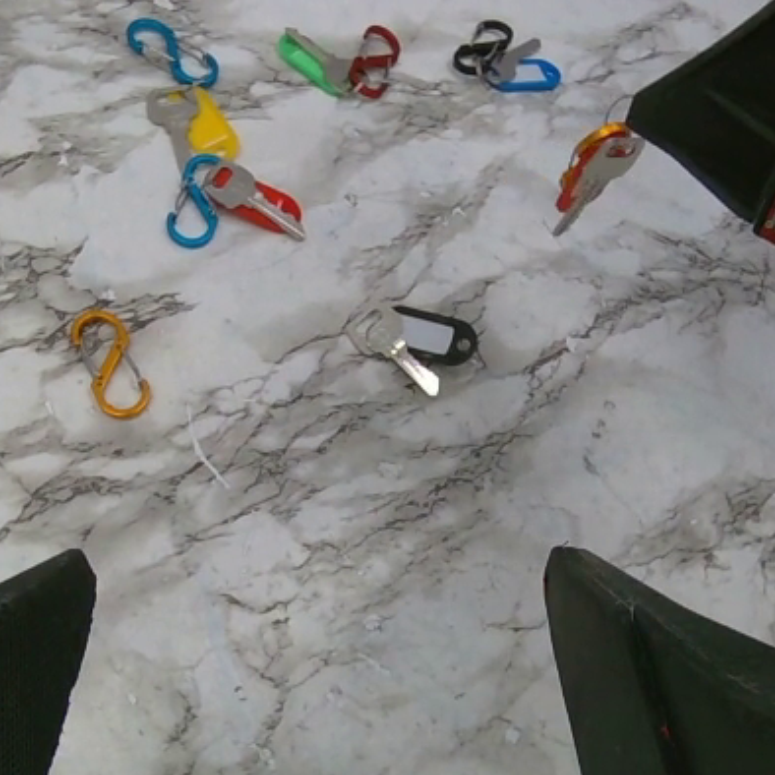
[request] A person stands in front of the camera, facing it. Which of their hands, right or left, is nearer to the blue clip located at [138, 26]?
[reply] Right
[request] Which horizontal direction in the image must a gripper holding the red clip located at [370, 65] go to deliver it to the orange clip located at [89, 317], left or right?
[reply] Left
[request] Which edge of the image, left or right, should be trimmed inward to remove the red clip located at [370, 65] while keeping the orange clip located at [89, 317]?
[reply] Right
[request] When the black-tagged key located at [443, 341] and the blue clip located at [138, 26] are slid together sideways, which edge of the blue clip located at [138, 26] makes contact, left or right?
[reply] Right
